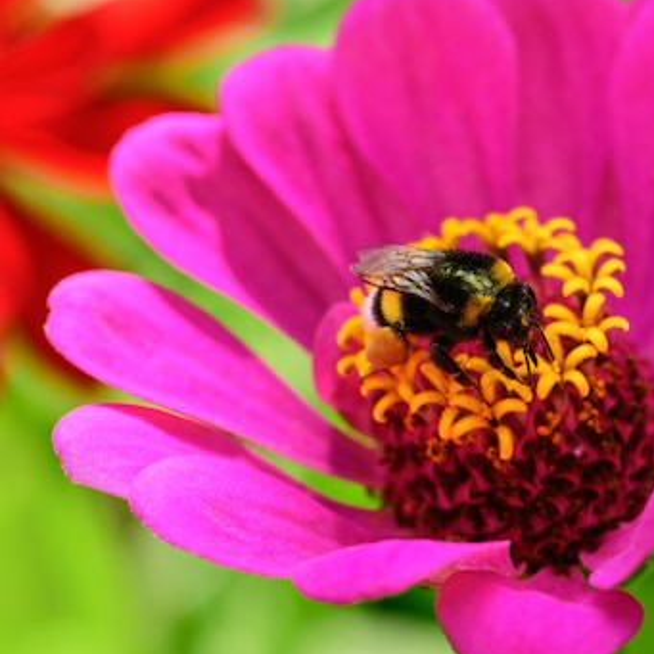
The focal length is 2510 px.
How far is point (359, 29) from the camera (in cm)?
18.3
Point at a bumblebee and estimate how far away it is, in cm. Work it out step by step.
Pixel: (451, 302)
Edges: (351, 265), (545, 340)
Span in pixels = √((545 − 351)² + (340 − 265)²) = 208 px
Real span ≈ 1.5 cm
Distance from the camera = focal length × real span ÷ span in pixels = 2510 × 1.5 ÷ 208 = 18.1 cm
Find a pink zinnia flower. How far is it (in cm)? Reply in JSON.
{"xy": [547, 192], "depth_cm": 19.4}
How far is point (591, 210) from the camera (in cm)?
19.2
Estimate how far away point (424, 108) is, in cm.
18.9
